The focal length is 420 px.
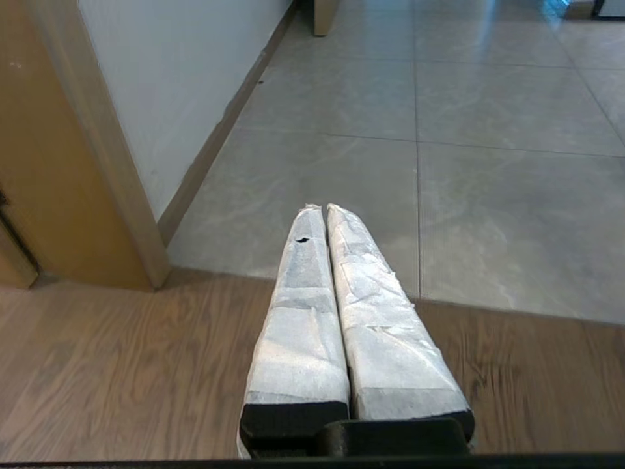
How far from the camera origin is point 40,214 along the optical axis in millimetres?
785

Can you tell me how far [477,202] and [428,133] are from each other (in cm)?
34.5

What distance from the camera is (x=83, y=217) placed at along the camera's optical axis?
769 mm

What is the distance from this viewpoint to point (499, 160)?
126.4 centimetres

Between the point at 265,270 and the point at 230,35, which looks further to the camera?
the point at 230,35

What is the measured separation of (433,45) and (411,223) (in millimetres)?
1175

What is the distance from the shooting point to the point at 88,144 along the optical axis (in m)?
0.646

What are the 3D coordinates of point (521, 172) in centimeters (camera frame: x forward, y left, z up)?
(122.7, -58.2, 17.3)

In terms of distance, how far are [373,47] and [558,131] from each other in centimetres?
86.5

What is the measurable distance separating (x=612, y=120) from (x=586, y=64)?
17.82 inches

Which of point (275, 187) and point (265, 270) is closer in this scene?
point (265, 270)

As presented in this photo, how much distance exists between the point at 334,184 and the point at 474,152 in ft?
1.467

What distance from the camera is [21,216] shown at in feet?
2.625

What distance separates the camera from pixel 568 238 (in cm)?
103.7

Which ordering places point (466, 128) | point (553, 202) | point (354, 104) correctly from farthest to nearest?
point (354, 104) → point (466, 128) → point (553, 202)

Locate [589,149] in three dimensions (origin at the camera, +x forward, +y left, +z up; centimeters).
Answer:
(130.7, -81.7, 25.1)

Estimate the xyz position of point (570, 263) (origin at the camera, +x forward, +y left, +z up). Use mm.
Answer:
(983, -577, -66)

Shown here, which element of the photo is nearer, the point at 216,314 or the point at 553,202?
the point at 216,314

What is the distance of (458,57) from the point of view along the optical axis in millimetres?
1786

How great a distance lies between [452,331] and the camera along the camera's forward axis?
2.795ft

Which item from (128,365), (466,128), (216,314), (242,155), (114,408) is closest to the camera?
(114,408)

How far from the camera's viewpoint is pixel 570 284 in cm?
93.9

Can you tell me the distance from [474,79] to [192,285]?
1.332 m
